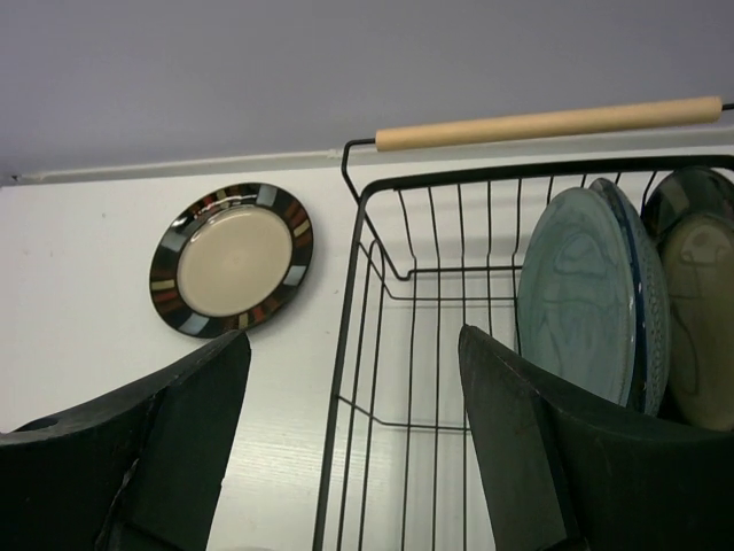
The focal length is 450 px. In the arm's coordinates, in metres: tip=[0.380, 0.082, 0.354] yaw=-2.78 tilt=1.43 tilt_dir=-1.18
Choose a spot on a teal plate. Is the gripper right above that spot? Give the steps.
Teal plate: at (574, 293)
Going straight down, the gripper lands at: (443, 480)
Gap right in the picture ≈ 0.123 m
Gap up in the picture ≈ 0.111 m
Picture right, in the arm's axes = (cos(yaw), sin(yaw)) = (cos(-2.78), sin(-2.78)) = (-0.935, -0.354)
Picture up, in the arm's axes = (-sin(yaw), cos(yaw)) = (0.354, -0.935)
Move = gap right * picture right + gap up * picture up = 0.123 * (-0.935, -0.354) + 0.111 * (0.354, -0.935) = (-0.076, -0.147) m
New position = tip + move = (0.380, 0.082) + (-0.076, -0.147) = (0.304, -0.065) m
Distance to move = sqrt((-0.076)^2 + (-0.147)^2) = 0.165 m
Lined up (within 0.02 m)? 0.165 >= 0.02, so no
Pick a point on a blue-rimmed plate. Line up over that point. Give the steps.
Blue-rimmed plate: at (650, 288)
Going straight down, the gripper lands at: (443, 480)
Gap right in the picture ≈ 0.141 m
Gap up in the picture ≈ 0.064 m
Picture right, in the arm's axes = (cos(yaw), sin(yaw)) = (cos(-2.78), sin(-2.78)) = (-0.935, -0.354)
Picture up, in the arm's axes = (-sin(yaw), cos(yaw)) = (0.354, -0.935)
Move = gap right * picture right + gap up * picture up = 0.141 * (-0.935, -0.354) + 0.064 * (0.354, -0.935) = (-0.109, -0.110) m
New position = tip + move = (0.380, 0.082) + (-0.109, -0.110) = (0.271, -0.028) m
Distance to move = sqrt((-0.109)^2 + (-0.110)^2) = 0.155 m
Lined up to begin with (within 0.02 m)? 0.155 >= 0.02, so no
